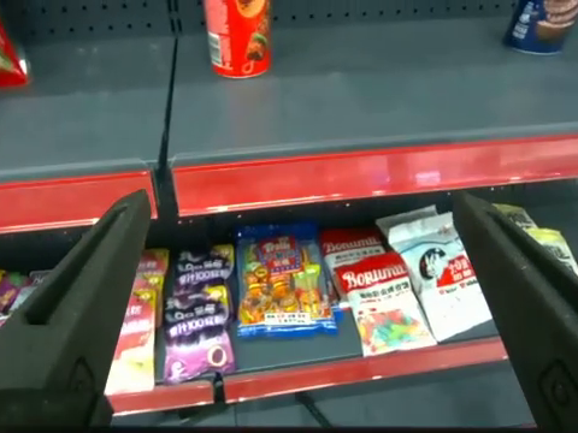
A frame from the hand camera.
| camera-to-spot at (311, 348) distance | 63.3cm. |
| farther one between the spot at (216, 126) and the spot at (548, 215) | The spot at (548, 215). |
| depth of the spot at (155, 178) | 32.1cm. |
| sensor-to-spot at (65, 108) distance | 38.7cm. |
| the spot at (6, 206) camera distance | 31.3cm. |
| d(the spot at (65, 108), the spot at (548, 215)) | 92.1cm. |
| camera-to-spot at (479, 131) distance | 34.9cm. |
